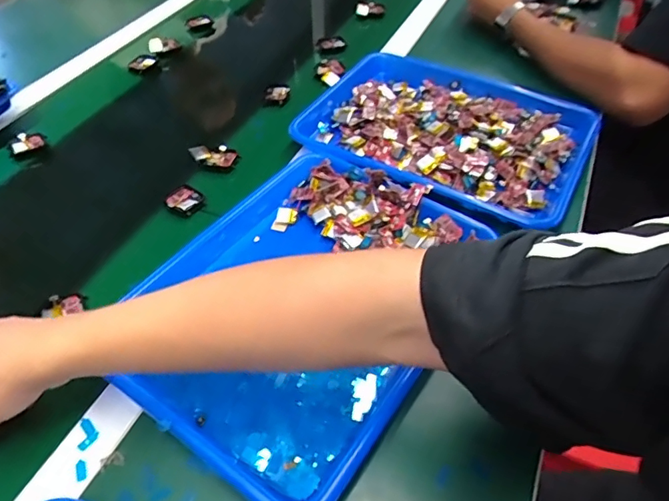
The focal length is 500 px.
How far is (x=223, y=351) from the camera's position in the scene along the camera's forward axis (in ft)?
1.055

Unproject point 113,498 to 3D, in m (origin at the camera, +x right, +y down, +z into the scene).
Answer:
(-0.160, 0.180, 0.366)

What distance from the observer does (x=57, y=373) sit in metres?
0.324

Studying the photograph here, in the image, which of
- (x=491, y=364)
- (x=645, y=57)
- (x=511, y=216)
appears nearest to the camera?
(x=491, y=364)

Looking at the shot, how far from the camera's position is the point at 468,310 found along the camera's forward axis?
0.274m

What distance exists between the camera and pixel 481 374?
28.7cm

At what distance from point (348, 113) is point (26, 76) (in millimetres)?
1040

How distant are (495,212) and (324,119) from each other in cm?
26.9

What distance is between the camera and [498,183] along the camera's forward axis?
22.08 inches

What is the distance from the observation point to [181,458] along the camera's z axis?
1.244 feet

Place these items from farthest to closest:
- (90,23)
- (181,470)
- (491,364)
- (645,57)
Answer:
(90,23) > (645,57) > (181,470) > (491,364)

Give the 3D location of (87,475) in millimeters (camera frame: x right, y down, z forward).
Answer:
(-183, 166, 373)

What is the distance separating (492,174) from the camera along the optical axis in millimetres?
564

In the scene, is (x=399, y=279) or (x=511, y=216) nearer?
(x=399, y=279)

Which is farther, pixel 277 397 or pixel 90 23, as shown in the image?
pixel 90 23

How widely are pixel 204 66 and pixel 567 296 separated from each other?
4.453 ft

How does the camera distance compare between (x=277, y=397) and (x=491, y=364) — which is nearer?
(x=491, y=364)

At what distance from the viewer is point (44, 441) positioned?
1.356 feet

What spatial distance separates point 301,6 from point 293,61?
0.546 ft

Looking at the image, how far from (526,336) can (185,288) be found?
8.07 inches

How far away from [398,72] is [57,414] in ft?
1.941

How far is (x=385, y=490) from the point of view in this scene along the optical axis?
1.220 ft

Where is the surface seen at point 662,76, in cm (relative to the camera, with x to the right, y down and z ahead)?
(39.3, -20.8, 60.3)
